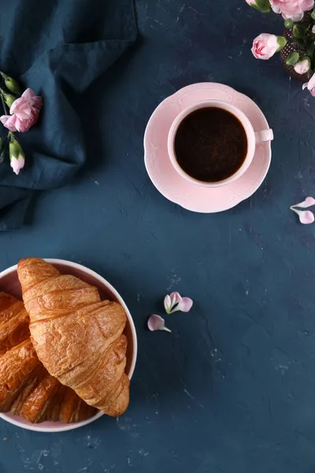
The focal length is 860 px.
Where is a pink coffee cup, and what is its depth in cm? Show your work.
Location: (247, 129)
Edge pixels: (168, 145), (272, 135)
Size in the image = sqrt((272 - 168)**2 + (145 - 135)**2) = 104 px
Physical size ~ 11.2 cm
Distance = focal length * physical size / size in the image = 860 * 11.2 / 104 = 92.6 cm
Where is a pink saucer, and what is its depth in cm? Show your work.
Location: (179, 183)
Edge pixels: (182, 88), (221, 211)
Size in the image = sqrt((221 - 182)**2 + (211 - 88)**2) = 129 px
Physical size ~ 14.2 cm
Distance = focal length * physical size / size in the image = 860 * 14.2 / 129 = 94.7 cm
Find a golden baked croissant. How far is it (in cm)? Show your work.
Location: (77, 335)
Edge pixels: (30, 258), (123, 412)
Size in the image = sqrt((123 - 30)**2 + (412 - 258)**2) = 180 px
Physical size ~ 18.4 cm
Distance = focal length * physical size / size in the image = 860 * 18.4 / 180 = 87.9 cm
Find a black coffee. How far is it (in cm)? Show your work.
Location: (210, 144)
Edge pixels: (205, 181), (216, 107)
Size in the image = sqrt((216 - 205)**2 + (181 - 107)**2) = 75 px
Physical size ~ 8.1 cm
Distance = focal length * physical size / size in the image = 860 * 8.1 / 75 = 92.9 cm
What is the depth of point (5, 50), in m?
0.94
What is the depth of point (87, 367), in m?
0.87
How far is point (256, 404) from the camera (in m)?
0.98
